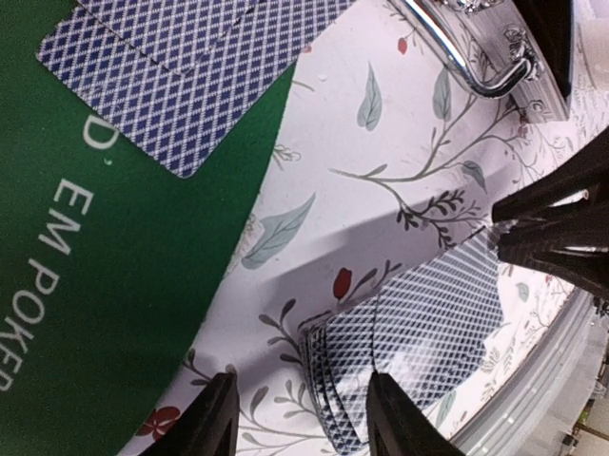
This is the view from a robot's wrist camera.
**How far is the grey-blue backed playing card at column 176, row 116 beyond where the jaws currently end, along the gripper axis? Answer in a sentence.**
The fingertips would draw even with the grey-blue backed playing card at column 176, row 116 after a forward move of 0.6 inches.

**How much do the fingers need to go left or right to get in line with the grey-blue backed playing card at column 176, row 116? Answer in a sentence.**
The left/right displacement of the grey-blue backed playing card at column 176, row 116 relative to the tool tip is 1.3 inches left.

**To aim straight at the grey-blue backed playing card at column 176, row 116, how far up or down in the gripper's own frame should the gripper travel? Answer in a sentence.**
The vertical component of the grey-blue backed playing card at column 176, row 116's offset from the gripper axis, in the wrist image, is 3.1 inches up.

